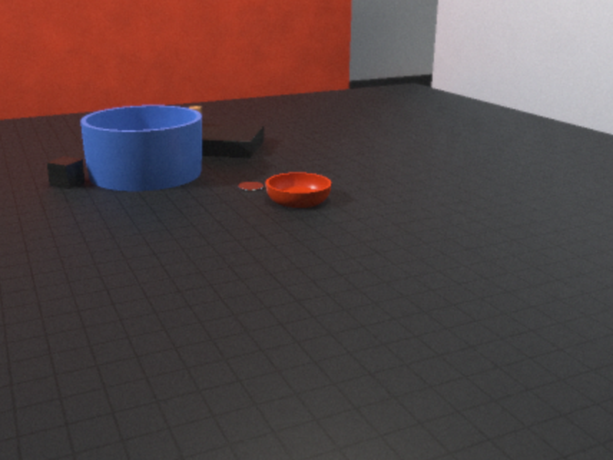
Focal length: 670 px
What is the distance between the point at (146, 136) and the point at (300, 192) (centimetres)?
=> 15.2 cm.
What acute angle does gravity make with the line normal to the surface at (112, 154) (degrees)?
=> 88 degrees.
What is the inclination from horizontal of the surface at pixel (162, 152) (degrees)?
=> 88 degrees.
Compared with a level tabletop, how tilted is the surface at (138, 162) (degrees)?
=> 87 degrees.
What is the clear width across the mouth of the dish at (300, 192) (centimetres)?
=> 5.4 cm.
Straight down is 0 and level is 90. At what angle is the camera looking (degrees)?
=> 68 degrees.
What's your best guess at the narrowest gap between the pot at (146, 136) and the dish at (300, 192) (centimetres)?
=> 8.5 cm.
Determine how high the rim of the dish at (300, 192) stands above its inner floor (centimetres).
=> 1.2 cm.
